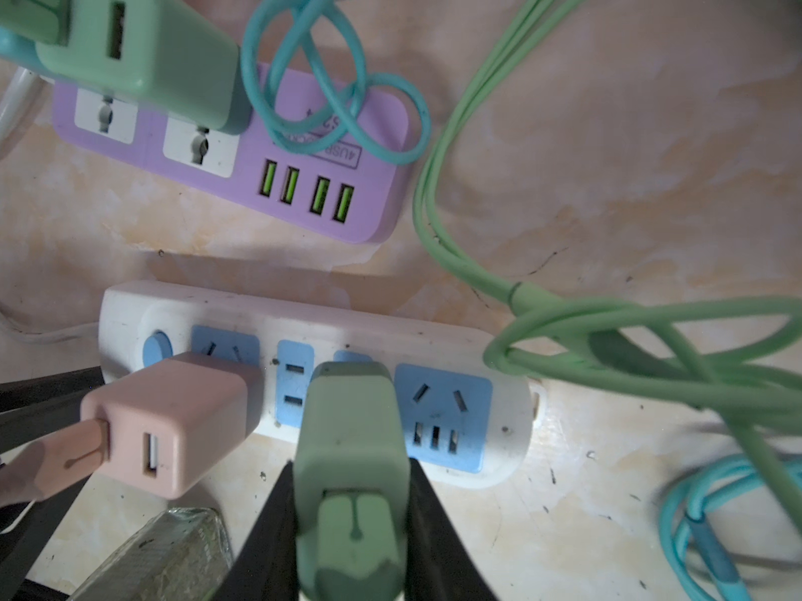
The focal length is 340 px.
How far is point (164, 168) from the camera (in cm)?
13.9
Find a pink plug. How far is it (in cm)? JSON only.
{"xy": [176, 421], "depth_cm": 10.4}
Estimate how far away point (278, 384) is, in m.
0.138
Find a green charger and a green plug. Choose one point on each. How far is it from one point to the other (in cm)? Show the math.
Green charger: at (154, 58), depth: about 8.4 cm
Green plug: at (347, 411), depth: about 8.6 cm
Offset in the image plane: about 9.6 cm
Depth offset = 8.6 - 8.4 = 0.2 cm
Straight-line distance = sqrt(offset in the image plane^2 + depth offset^2) = sqrt(9.6^2 + 0.2^2) = 9.6 cm
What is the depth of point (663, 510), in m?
0.128
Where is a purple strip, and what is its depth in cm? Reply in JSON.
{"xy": [242, 167], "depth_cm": 12.9}
